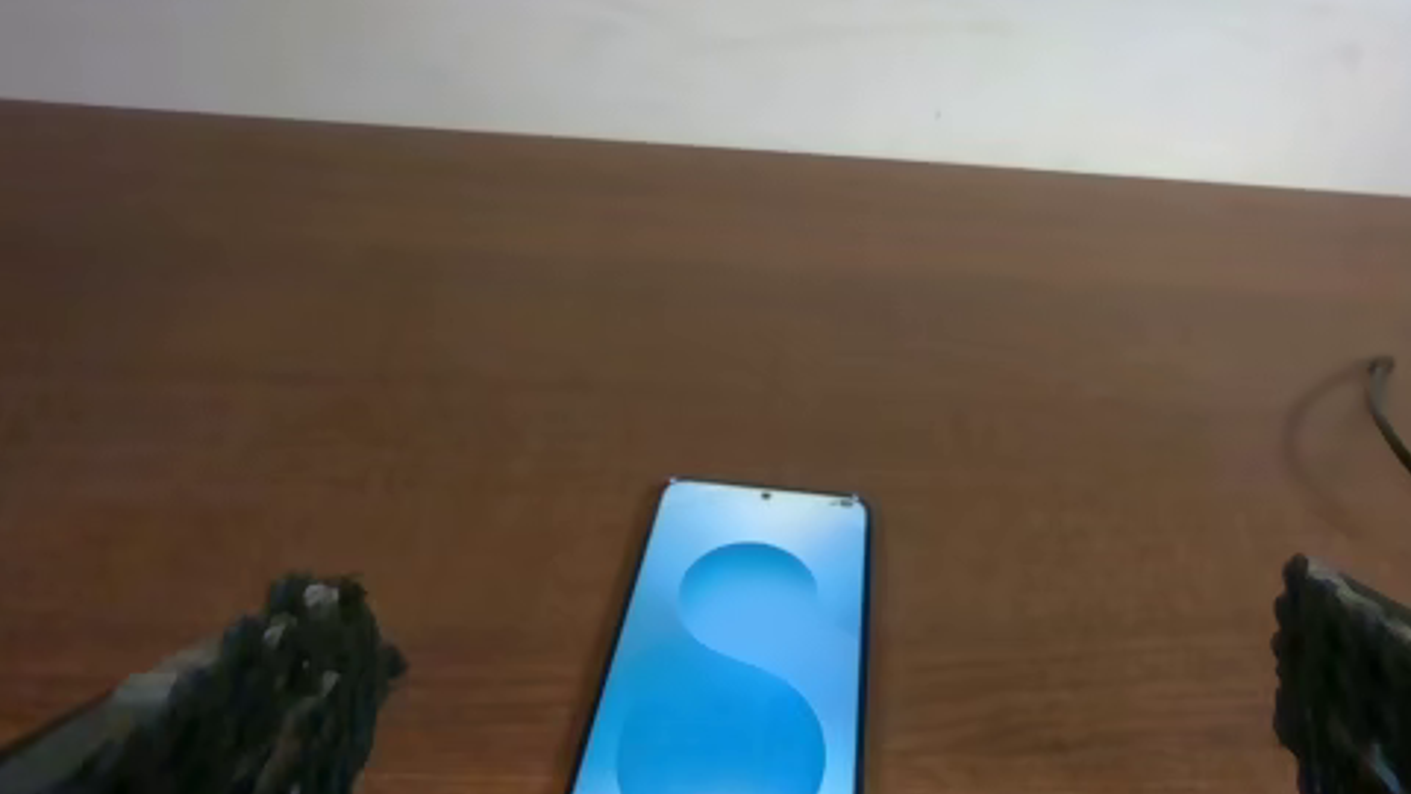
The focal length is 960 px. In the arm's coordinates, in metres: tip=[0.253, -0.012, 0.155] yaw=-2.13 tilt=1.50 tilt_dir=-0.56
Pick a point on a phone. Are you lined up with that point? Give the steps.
Phone: at (733, 692)
Going straight down, the gripper lands: below the image
Offset right in the image: about -0.011 m
Offset up in the image: about 0.116 m
Image right, in the arm's axes = (cos(yaw), sin(yaw)) = (cos(-2.13), sin(-2.13)) = (-0.531, -0.848)
Image up, in the arm's axes = (-sin(yaw), cos(yaw)) = (0.848, -0.531)
Move = offset right * image right + offset up * image up = -0.011 * (-0.531, -0.848) + 0.116 * (0.848, -0.531) = (0.104, -0.052) m
New position = tip + move = (0.253, -0.012) + (0.104, -0.052) = (0.357, -0.064) m
Distance to move = sqrt(0.104^2 + (-0.052)^2) = 0.116 m
Lined up (within 0.02 m)? 0.116 >= 0.02, so no
